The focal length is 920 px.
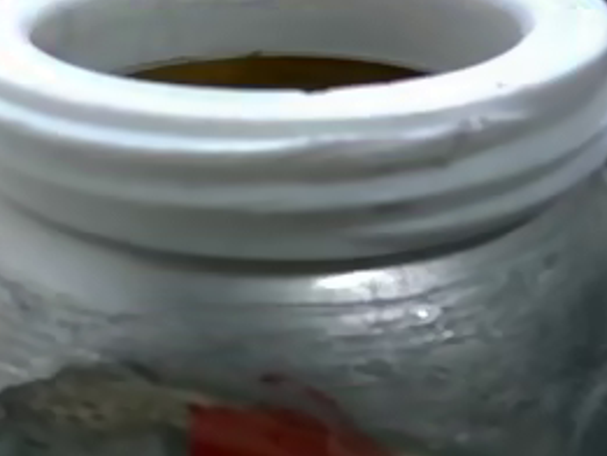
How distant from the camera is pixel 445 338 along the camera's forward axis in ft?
0.18

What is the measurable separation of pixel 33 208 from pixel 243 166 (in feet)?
0.04

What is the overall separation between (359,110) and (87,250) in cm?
1.8

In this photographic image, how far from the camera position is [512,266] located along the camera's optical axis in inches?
2.32

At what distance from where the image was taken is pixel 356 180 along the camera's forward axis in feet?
0.17

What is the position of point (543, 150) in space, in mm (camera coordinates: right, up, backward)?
(14, 5, -58)

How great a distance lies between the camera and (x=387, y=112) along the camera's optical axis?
53mm

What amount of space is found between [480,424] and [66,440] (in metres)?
0.03

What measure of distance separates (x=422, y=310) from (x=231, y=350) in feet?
0.04

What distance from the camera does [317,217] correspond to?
0.05m

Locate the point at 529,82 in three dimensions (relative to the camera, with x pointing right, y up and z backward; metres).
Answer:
(0.013, 0.008, -0.057)

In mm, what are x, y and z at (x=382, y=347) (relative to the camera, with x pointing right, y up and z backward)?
(5, -7, -55)

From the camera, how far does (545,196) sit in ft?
0.19

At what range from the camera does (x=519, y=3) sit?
2.71 inches

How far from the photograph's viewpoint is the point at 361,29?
2.91 inches

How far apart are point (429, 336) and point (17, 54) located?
31mm

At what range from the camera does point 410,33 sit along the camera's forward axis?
0.238ft
